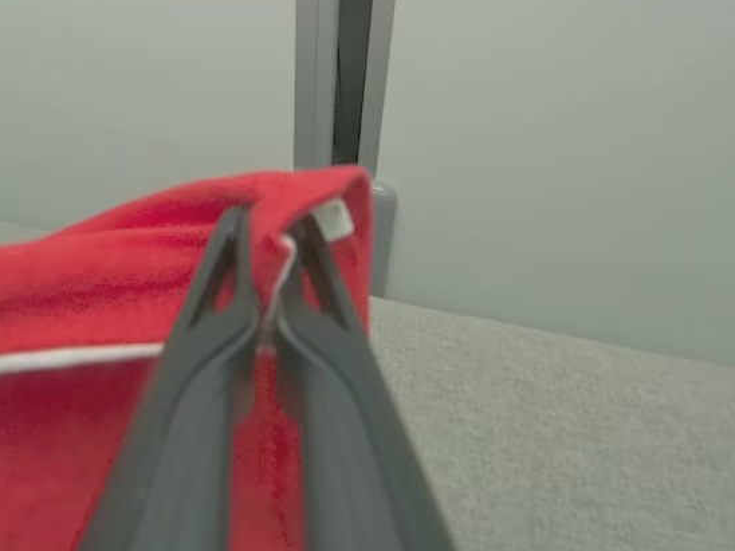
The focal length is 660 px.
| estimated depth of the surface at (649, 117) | 54.0 cm. |
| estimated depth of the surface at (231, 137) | 59.2 cm. |
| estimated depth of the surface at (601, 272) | 62.6 cm. |
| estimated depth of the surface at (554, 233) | 61.2 cm. |
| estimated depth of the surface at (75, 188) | 64.5 cm. |
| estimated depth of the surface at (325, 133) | 59.4 cm. |
